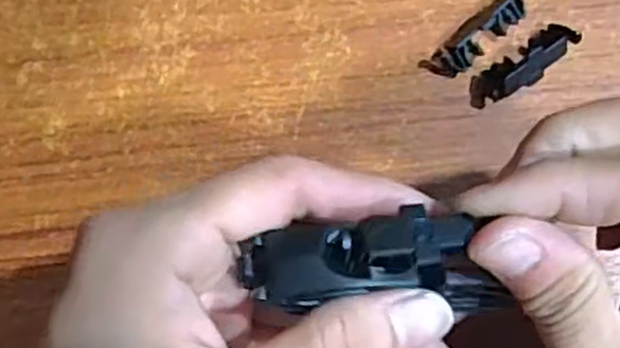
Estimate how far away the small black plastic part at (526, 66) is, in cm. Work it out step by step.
Edge pixels: (471, 104), (574, 30)
Real size ≈ 4.2 cm
Apparent size = √((574 - 471)² + (104 - 30)²) = 127 px
Focal length ≈ 770 px
Depth = focal length · real size / apparent size = 770 · 4.2 / 127 = 25.5 cm
